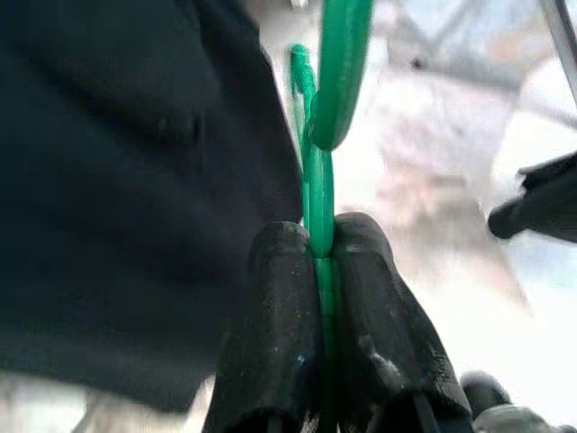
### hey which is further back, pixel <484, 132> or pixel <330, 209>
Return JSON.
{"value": "pixel <484, 132>"}

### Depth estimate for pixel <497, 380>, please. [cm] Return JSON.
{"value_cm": 60.0}

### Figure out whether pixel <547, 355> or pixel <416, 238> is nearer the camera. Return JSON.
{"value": "pixel <547, 355>"}

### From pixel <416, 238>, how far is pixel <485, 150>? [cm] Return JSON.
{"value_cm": 24.7}

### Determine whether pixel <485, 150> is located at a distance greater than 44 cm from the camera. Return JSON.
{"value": true}

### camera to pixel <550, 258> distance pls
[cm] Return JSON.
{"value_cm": 65.3}

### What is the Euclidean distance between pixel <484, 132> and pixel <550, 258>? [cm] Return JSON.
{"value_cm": 29.6}

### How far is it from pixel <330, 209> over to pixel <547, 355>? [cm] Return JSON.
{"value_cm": 69.3}

